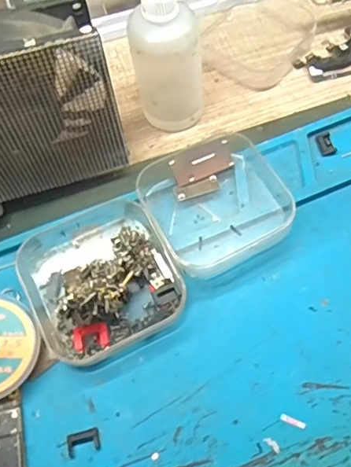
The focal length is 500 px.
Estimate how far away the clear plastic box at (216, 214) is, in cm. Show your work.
Edge pixels: (161, 234), (274, 169)
True size ≈ 6.3 cm
Size in pixels = sqrt((274 - 161)^2 + (234 - 169)^2) = 130 px
Distance from the camera = focal length * true size / size in pixels = 500 * 6.3 / 130 = 24.2 cm
